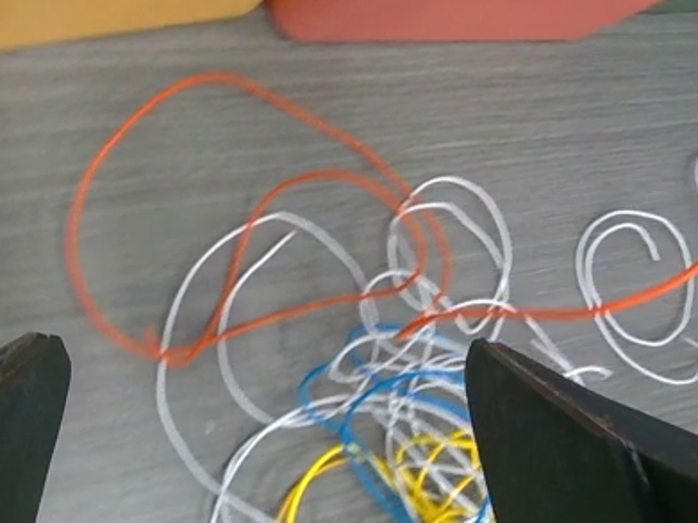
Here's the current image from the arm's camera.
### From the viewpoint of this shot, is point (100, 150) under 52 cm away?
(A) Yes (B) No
A

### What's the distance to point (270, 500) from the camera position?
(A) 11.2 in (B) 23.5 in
A

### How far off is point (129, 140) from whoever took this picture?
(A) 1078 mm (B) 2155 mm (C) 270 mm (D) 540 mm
C

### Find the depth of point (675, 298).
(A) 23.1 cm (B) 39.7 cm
B

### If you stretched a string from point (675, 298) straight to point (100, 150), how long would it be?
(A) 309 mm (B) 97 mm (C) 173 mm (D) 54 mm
A

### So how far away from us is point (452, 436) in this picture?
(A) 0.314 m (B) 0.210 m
A

